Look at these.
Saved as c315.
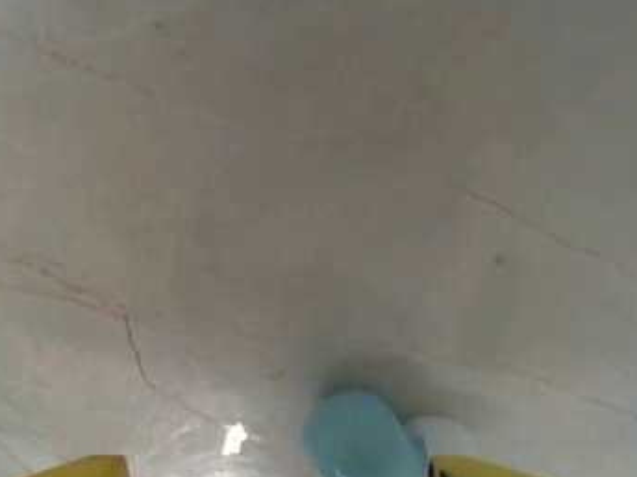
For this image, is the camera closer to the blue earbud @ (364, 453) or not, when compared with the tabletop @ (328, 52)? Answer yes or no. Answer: No.
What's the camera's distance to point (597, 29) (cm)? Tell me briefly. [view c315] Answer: Close to 7.2 cm.
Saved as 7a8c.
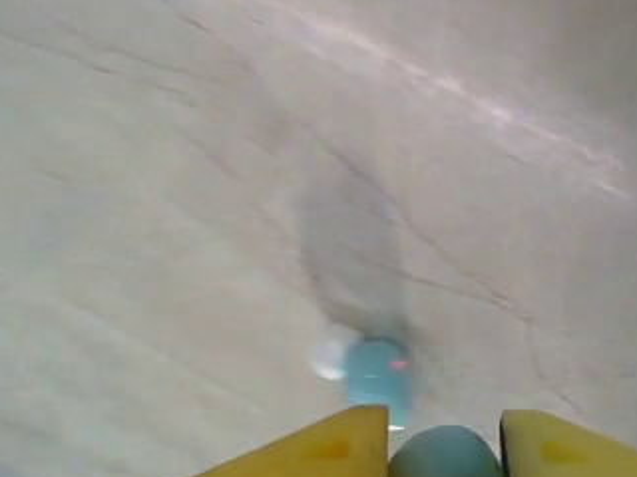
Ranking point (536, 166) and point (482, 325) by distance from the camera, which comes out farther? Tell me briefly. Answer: Point (482, 325) is further away.
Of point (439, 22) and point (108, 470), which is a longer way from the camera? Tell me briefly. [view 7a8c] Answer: I think point (108, 470).
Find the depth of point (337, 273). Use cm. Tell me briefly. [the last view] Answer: It's about 17.5 cm away.
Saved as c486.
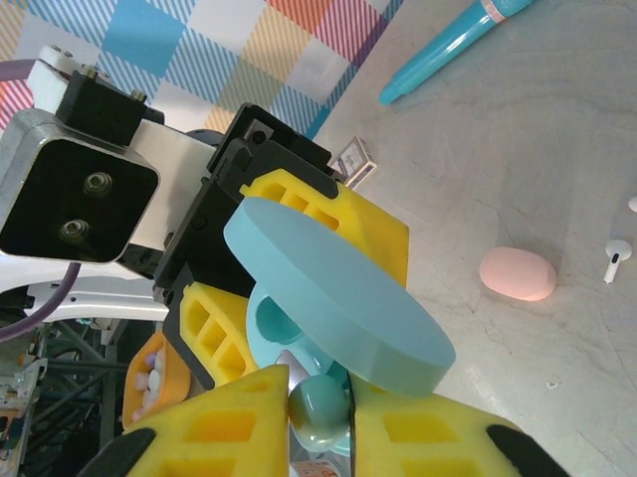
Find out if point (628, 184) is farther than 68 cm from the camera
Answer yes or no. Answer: No.
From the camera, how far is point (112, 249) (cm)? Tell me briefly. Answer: Somewhere near 14.0 cm.
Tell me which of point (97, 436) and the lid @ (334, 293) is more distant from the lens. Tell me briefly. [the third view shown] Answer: My answer is point (97, 436).
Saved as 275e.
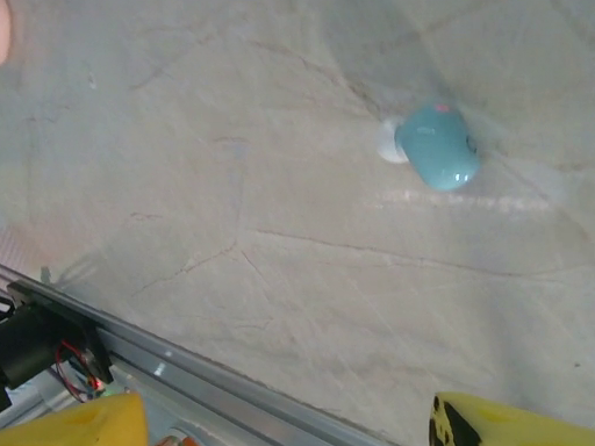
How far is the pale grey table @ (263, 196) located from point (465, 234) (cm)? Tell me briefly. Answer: The distance is about 7.6 cm.
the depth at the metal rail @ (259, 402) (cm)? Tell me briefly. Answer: Somewhere near 24.9 cm.
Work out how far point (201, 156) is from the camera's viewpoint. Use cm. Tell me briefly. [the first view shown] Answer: Estimated at 7.9 cm.
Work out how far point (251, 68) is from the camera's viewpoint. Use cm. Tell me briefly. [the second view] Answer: That's 15.4 cm.
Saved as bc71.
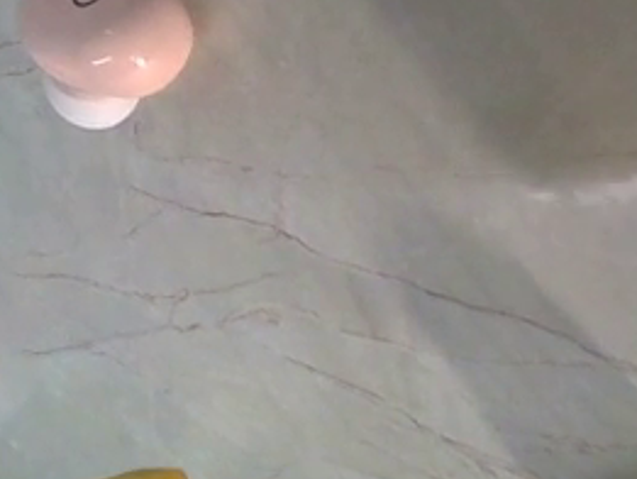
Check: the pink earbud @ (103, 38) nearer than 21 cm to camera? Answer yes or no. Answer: Yes.
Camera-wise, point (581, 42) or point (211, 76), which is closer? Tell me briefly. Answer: Point (581, 42) is closer.
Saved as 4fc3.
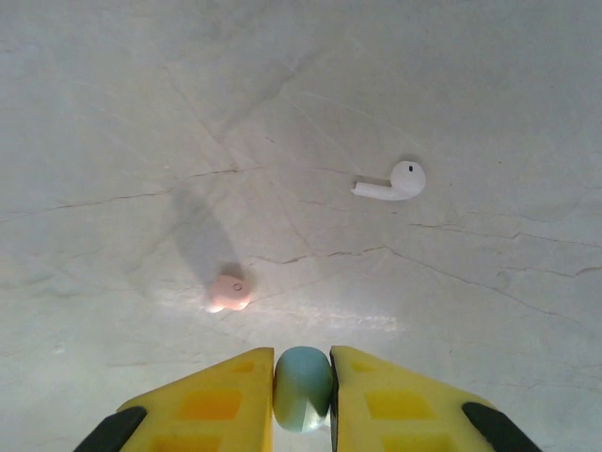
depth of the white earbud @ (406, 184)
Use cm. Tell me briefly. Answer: Somewhere near 16.4 cm.
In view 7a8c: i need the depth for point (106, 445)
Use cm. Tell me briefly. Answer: Somewhere near 24.9 cm.
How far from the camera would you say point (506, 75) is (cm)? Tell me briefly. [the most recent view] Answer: That's 15.7 cm.
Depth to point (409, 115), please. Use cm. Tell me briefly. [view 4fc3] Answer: Depth: 16.6 cm.
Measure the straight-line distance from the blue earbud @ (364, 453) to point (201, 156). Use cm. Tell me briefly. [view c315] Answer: Best guess: 4.8 cm.
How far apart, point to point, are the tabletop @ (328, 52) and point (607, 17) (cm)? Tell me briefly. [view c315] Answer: Somewhere around 2.7 cm.
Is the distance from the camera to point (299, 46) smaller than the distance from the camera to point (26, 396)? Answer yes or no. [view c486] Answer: Yes.
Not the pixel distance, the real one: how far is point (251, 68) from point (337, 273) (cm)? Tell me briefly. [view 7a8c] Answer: approx 4.9 cm
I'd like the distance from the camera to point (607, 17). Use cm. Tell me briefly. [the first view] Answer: Its depth is about 7.1 cm.
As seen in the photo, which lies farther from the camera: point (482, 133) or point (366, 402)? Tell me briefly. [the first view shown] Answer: Point (366, 402) is the farther one.
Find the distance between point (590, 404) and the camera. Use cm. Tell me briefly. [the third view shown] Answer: Roughly 28.4 cm.
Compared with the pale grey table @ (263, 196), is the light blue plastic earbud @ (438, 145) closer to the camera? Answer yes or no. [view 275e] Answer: Yes.
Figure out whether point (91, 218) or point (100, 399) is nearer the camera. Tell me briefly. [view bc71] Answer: That's point (91, 218).
